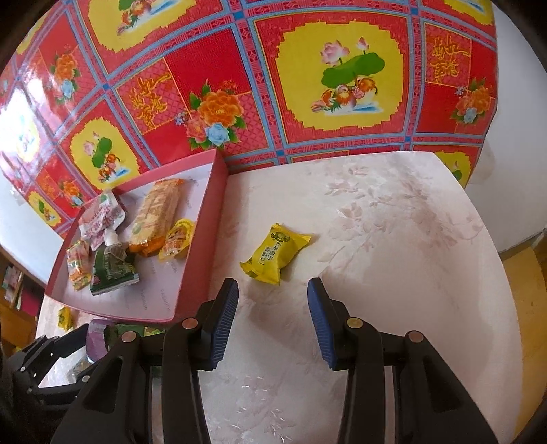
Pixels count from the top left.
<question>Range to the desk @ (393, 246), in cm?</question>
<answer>12</answer>
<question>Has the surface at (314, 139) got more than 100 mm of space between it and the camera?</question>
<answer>Yes.</answer>
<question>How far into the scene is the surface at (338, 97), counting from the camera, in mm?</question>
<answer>153</answer>
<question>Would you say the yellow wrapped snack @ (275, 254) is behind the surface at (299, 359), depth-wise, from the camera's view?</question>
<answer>Yes.</answer>
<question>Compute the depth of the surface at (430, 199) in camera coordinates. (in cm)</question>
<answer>14</answer>
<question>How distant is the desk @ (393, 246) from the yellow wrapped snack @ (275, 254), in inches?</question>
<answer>3</answer>
